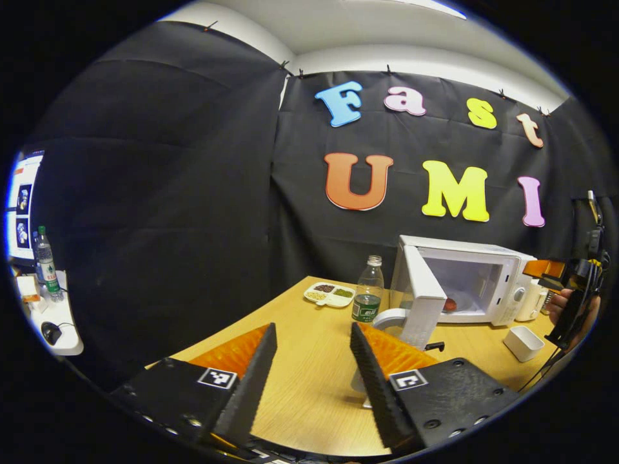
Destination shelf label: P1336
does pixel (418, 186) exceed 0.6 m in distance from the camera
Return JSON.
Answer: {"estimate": true}
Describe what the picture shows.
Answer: A fisheye view past an open two-finger gripper shows a wooden table with household items on it, in front of black curtains decorated with colorful letters.
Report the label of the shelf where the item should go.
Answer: Shelf P1336
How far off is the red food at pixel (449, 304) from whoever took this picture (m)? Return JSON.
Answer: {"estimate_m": 0.430}
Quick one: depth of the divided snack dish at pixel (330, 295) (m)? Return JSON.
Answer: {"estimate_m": 0.607}
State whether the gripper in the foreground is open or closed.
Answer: The gripper is open.
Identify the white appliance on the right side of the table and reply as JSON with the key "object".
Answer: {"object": "microwave oven"}
